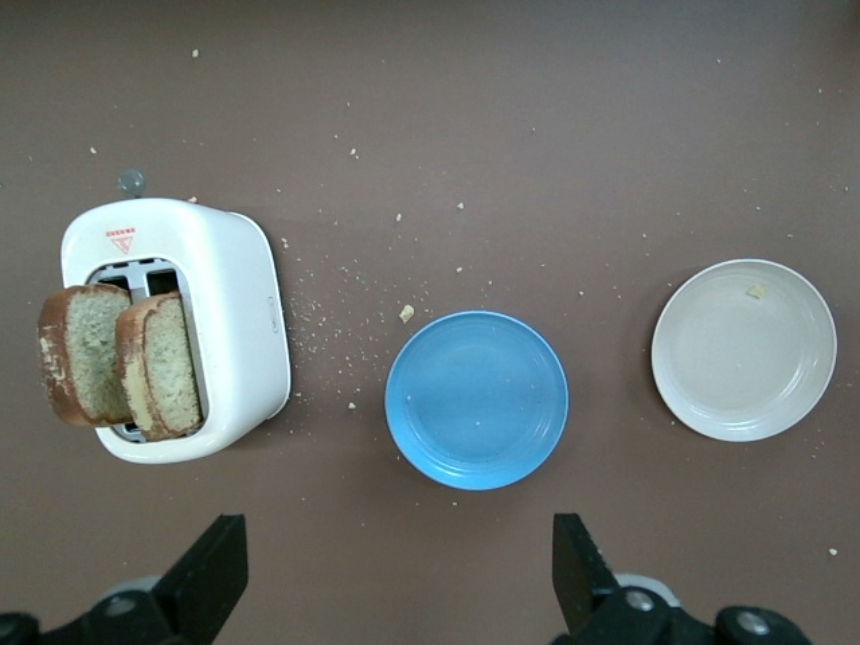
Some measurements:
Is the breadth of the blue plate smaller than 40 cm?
yes
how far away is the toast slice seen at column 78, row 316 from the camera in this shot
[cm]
about 36.5 cm
